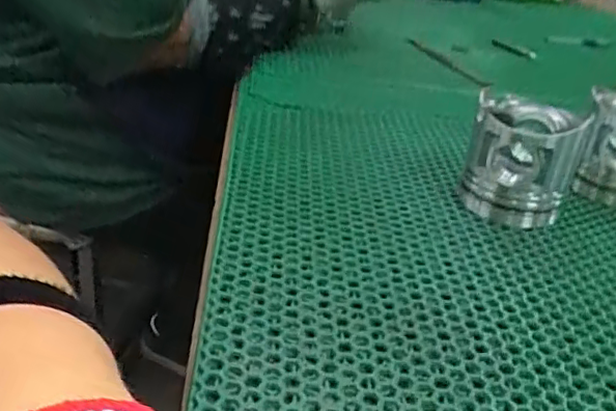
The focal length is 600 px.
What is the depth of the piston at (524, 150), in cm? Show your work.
Opposite edges: (537, 101), (501, 224)
Real size ≈ 11.1 cm
Size in the image = √((537 − 501)² + (224 − 101)²) = 128 px
Depth = focal length × real size / size in the image = 600 × 11.1 / 128 = 52.0 cm
